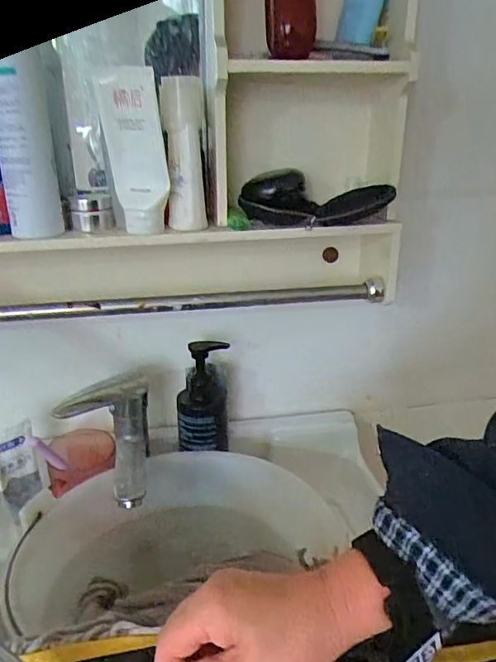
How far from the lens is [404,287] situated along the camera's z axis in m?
0.695

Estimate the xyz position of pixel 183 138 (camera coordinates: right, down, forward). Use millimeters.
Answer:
(-59, -178, 486)

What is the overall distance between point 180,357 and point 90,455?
0.166 metres

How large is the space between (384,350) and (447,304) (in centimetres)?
11.1

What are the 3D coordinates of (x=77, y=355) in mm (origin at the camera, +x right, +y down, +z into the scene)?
(-209, 30, 642)

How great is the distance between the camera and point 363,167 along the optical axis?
0.811 meters

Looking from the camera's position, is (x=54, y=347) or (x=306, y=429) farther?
(x=306, y=429)

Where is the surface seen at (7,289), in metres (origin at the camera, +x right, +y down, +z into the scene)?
(-0.270, -0.047, 0.590)

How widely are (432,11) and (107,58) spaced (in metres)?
0.346

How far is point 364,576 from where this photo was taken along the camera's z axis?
302 millimetres

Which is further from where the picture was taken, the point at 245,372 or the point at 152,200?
the point at 245,372

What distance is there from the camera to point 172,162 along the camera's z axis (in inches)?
19.52

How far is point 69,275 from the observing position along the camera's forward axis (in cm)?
59.7

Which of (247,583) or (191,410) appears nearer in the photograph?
(247,583)

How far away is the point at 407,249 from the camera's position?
66.5cm

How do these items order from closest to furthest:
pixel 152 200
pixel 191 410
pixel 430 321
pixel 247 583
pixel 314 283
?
pixel 247 583, pixel 152 200, pixel 191 410, pixel 314 283, pixel 430 321

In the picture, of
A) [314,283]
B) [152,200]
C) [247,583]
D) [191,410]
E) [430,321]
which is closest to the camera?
[247,583]

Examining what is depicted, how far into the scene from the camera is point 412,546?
0.980ft

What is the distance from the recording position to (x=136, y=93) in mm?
454

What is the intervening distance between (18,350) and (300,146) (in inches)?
17.63

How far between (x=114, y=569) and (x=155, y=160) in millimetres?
436

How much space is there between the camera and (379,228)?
1.824 ft

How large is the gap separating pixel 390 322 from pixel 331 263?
5.06 inches
